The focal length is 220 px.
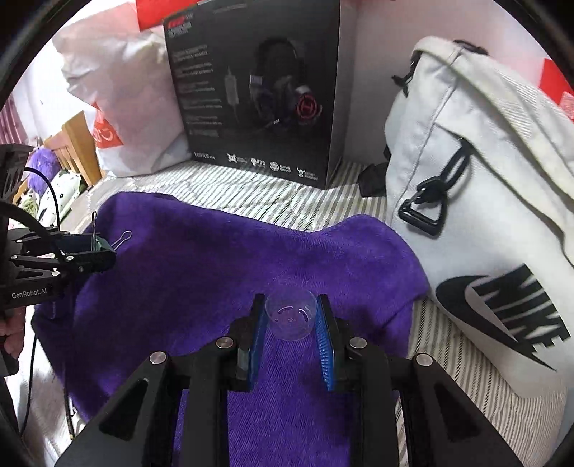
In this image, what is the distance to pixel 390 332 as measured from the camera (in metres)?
0.124

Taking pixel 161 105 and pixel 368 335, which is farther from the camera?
pixel 161 105

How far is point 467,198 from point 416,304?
0.103m

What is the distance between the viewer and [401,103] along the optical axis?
160 millimetres

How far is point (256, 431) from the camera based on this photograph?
0.343 feet

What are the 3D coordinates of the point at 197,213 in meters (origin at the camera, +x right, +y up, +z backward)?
(-0.084, 0.027, -0.182)

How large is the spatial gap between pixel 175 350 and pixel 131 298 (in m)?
0.072

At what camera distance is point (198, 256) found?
18.9cm

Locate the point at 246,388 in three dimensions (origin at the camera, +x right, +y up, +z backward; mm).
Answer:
(-15, -48, -61)

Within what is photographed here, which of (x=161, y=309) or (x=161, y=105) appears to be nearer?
(x=161, y=309)

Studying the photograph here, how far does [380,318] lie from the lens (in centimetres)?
13.5

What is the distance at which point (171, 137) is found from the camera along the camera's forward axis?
0.264m

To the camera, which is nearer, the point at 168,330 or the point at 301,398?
the point at 301,398

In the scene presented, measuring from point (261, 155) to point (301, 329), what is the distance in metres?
0.208

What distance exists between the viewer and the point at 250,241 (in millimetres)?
174

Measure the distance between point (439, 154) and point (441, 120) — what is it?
23mm

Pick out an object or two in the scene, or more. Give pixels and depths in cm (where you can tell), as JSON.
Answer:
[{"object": "purple towel", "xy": [215, 269], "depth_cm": 18.2}, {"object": "binder clip", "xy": [97, 246]}, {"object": "white Nike backpack", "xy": [484, 201]}, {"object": "small clear plastic cup", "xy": [291, 318]}]

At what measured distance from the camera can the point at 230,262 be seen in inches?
7.22
